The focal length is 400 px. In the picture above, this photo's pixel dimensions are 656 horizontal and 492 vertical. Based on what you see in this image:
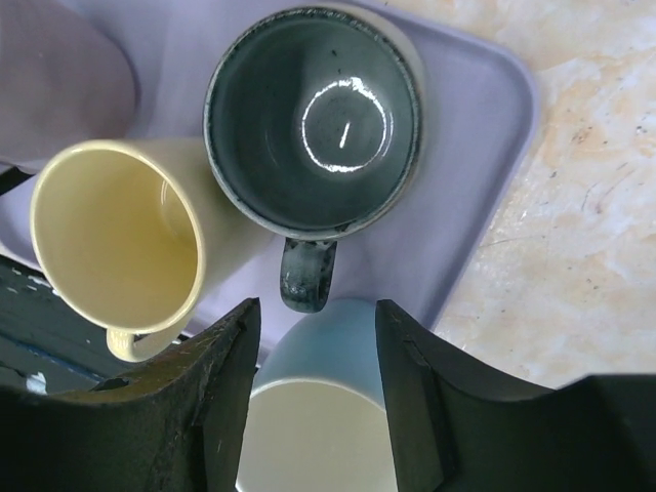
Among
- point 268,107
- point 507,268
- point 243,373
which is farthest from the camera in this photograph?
point 507,268

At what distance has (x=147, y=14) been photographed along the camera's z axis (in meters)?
0.23

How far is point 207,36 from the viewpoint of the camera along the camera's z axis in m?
0.22

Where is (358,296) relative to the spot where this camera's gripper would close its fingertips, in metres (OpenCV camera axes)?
(0.022, 0.009, 0.100)

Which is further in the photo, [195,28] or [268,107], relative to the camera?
[195,28]

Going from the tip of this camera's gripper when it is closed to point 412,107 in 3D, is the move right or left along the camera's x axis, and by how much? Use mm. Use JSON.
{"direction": "right", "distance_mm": 32}

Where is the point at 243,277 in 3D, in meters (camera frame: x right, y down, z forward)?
(-0.055, 0.018, 0.262)

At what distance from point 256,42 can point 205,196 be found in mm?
59

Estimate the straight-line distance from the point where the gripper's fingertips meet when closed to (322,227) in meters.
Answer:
0.03

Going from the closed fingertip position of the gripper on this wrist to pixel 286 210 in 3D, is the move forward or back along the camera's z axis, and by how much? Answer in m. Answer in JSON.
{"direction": "forward", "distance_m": 0.019}

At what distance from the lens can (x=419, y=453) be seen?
80 mm

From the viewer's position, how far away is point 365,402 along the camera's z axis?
0.15 meters

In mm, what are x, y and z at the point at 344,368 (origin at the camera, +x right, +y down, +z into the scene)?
(7, 47, 159)

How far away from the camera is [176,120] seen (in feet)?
0.79

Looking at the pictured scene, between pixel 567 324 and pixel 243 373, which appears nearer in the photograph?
pixel 243 373

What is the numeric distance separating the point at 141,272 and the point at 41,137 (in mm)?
79

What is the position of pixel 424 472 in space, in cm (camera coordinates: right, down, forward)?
(1.9, 4.3, 7.7)

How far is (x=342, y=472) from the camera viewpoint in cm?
17.4

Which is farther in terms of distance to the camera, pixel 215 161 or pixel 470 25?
pixel 470 25

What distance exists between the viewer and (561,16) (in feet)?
0.62

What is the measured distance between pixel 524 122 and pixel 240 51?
5.67 inches

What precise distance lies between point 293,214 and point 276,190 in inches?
0.92

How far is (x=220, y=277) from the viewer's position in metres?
0.18

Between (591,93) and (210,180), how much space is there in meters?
0.19

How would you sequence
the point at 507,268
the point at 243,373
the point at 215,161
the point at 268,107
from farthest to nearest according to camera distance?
the point at 507,268 > the point at 268,107 > the point at 215,161 > the point at 243,373

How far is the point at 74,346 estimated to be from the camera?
0.31 meters

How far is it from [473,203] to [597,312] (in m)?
0.10
